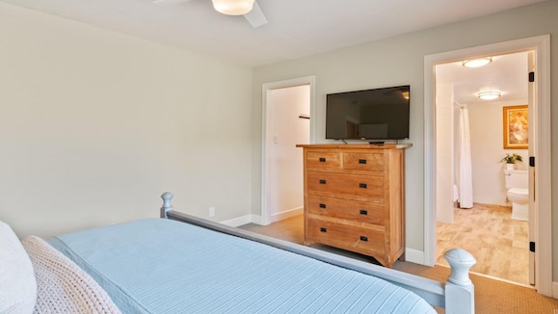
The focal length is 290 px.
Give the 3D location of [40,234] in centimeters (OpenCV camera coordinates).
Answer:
(-206, 67, 252)

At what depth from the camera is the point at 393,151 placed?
2734 millimetres

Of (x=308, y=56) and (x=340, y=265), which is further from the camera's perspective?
(x=308, y=56)

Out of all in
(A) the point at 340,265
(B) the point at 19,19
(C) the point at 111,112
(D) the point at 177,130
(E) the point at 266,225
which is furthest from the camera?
(E) the point at 266,225

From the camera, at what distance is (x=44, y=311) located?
2.66 feet

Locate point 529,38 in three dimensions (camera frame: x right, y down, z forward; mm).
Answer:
(2032, -967, 2347)

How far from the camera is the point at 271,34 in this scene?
9.72 feet

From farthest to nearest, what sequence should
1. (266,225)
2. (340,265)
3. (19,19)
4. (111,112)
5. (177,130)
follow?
(266,225) → (177,130) → (111,112) → (19,19) → (340,265)

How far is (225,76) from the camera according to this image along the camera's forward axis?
3.99 meters

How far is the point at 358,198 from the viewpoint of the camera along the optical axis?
9.33ft

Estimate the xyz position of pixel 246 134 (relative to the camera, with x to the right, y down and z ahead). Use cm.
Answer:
(-49, -34, 428)

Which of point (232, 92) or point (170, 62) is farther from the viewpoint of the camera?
point (232, 92)

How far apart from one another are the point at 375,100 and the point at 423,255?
1647mm

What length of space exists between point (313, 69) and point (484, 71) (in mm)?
2339

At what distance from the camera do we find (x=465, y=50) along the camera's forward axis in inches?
104

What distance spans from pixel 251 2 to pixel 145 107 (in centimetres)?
194

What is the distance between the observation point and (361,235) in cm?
283

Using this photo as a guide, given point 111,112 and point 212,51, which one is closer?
point 111,112

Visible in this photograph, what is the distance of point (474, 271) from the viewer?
2.72m

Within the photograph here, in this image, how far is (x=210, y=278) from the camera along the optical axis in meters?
1.12

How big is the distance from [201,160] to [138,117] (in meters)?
0.93

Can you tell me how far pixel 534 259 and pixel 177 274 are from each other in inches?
111

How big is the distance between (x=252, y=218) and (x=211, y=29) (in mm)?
2674
